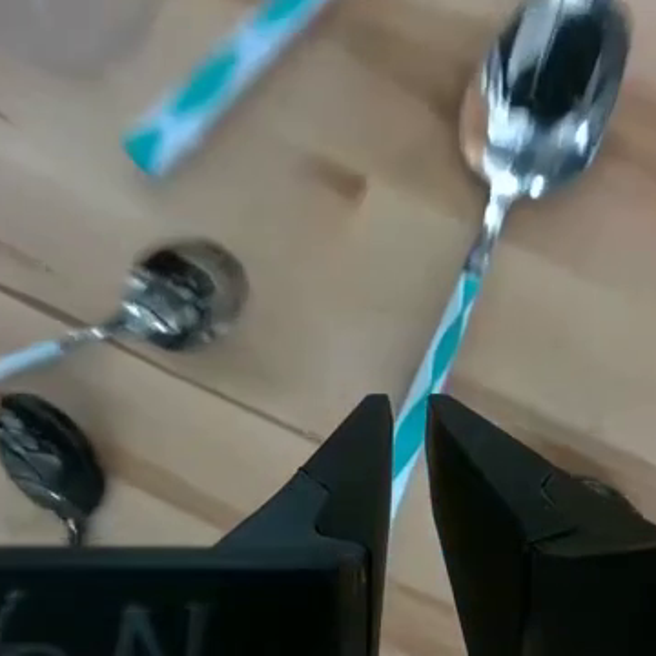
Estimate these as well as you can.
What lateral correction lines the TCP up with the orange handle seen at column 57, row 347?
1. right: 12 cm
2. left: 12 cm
2
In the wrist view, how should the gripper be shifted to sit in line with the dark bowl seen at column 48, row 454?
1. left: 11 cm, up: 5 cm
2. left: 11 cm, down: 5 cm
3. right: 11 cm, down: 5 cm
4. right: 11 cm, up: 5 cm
2
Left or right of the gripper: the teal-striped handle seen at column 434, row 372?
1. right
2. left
1
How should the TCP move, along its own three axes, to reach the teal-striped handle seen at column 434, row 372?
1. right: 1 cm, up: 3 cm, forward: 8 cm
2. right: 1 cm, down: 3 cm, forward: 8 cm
2
